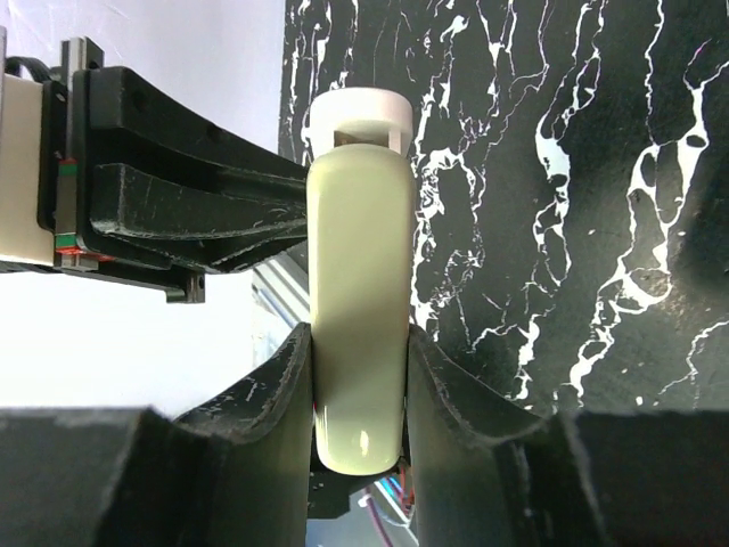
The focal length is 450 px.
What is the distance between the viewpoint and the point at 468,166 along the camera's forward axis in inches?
10.90

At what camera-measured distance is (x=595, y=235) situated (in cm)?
22.0

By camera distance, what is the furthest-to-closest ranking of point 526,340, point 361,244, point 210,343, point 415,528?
point 210,343, point 415,528, point 526,340, point 361,244

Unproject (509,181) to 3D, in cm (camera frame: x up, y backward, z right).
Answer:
(5.5, -25.5, 8.0)

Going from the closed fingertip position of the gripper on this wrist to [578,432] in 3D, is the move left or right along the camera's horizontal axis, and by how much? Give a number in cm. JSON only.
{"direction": "right", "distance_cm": 2.0}

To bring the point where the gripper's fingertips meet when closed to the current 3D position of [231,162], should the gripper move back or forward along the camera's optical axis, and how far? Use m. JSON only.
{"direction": "forward", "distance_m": 0.029}

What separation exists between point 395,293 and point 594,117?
15.4 cm

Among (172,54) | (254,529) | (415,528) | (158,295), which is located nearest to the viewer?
(254,529)

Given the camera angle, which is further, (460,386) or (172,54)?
(172,54)

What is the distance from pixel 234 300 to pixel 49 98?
1.616 ft

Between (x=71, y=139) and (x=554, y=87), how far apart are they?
21.2 cm

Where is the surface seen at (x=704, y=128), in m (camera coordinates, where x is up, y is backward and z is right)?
(0.060, -0.176, 0.134)

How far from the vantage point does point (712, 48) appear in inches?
6.68

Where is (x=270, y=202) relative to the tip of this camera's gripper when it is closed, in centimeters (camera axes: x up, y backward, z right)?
(5.4, -5.3, -4.3)

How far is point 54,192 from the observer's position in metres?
0.139

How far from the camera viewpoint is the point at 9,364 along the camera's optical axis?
1.611 feet

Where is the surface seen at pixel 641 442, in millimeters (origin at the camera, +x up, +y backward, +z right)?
(-12, -33, 20)

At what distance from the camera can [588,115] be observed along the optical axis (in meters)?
0.212

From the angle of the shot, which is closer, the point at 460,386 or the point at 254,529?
the point at 254,529

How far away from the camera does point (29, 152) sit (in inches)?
5.29

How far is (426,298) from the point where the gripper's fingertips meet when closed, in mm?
187

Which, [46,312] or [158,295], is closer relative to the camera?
[46,312]

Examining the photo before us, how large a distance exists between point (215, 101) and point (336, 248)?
1.358ft

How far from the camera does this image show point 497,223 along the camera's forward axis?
0.875ft

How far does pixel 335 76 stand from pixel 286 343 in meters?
0.313

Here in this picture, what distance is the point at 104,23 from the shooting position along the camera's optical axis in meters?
0.385

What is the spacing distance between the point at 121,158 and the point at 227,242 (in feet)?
0.198
